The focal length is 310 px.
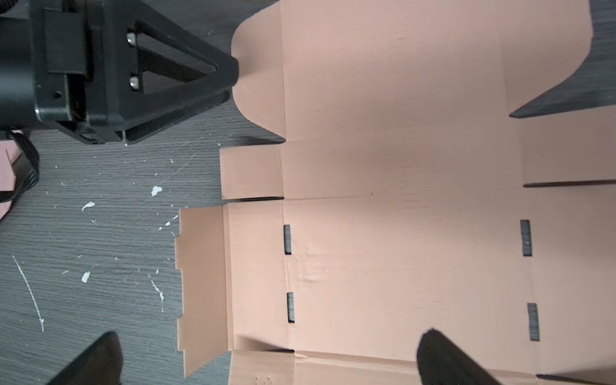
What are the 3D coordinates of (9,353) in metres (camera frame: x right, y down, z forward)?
(-0.298, 0.150, 0.279)

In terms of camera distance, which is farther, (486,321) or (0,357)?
(0,357)

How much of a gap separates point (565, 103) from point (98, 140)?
0.275 metres

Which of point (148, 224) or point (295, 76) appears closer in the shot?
point (295, 76)

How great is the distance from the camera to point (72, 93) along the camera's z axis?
129mm

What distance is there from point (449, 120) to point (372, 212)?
73mm

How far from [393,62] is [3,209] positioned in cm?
38.5

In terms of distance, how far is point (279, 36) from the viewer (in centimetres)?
22.1

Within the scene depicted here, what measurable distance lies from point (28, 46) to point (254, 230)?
166 millimetres

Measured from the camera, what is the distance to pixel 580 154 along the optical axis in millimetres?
190

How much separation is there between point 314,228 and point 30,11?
0.622 ft

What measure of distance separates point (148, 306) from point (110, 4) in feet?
0.694

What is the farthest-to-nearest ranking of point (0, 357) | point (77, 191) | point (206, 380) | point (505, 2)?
point (0, 357)
point (77, 191)
point (206, 380)
point (505, 2)

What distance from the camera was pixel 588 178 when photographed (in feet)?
0.622

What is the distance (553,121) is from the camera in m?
0.192

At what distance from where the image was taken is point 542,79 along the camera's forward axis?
0.630ft

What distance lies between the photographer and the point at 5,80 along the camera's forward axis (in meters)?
0.130

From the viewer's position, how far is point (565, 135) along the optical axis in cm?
19.1

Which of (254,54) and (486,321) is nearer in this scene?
(486,321)

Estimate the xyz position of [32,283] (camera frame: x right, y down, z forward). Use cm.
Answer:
(-26.9, 8.3, 27.2)

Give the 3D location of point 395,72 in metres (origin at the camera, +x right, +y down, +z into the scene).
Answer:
(0.057, -0.075, 0.207)

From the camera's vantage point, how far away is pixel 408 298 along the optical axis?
20.9 centimetres

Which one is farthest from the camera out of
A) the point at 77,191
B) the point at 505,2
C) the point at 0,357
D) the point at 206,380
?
the point at 0,357
